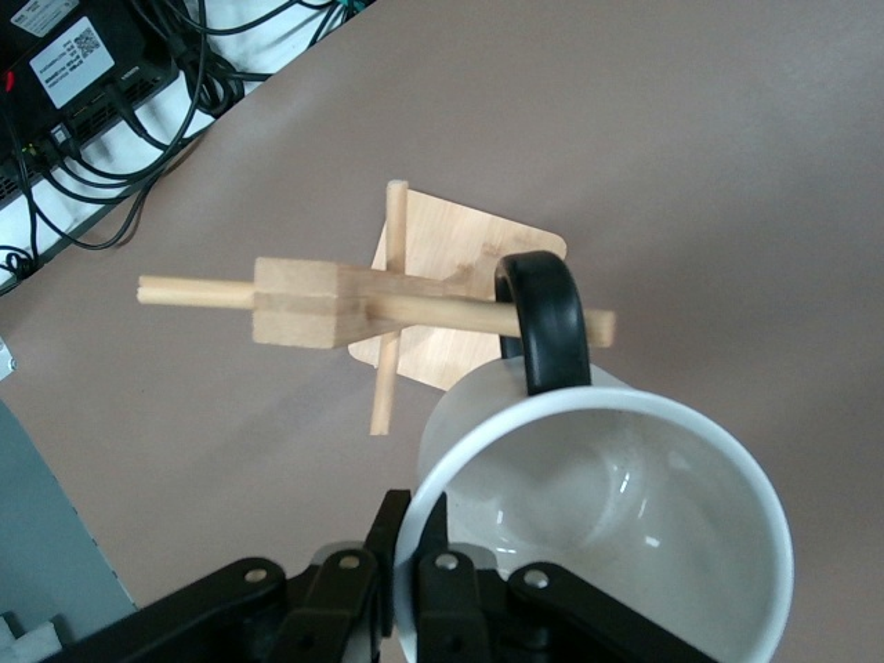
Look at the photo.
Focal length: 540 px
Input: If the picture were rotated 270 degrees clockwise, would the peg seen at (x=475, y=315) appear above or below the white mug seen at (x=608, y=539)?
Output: below
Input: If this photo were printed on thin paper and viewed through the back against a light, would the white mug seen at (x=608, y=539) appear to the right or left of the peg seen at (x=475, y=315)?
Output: left
